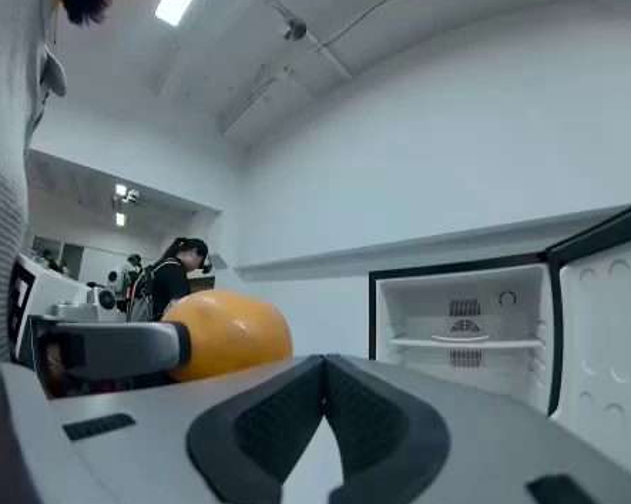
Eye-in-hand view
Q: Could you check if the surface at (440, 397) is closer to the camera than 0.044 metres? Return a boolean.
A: false
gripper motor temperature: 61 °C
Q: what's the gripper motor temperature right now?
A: 61 °c
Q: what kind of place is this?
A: an indoor room with white walls
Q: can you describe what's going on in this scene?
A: a dark gripper is in the foreground, with a rounded orange object just behind it on the left. on the right there's an open, mostly empty fridge with a white interior. a person with dark hair and a black top is in the background, looking down.
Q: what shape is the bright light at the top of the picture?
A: it's a rectangle, tilted at an angle.
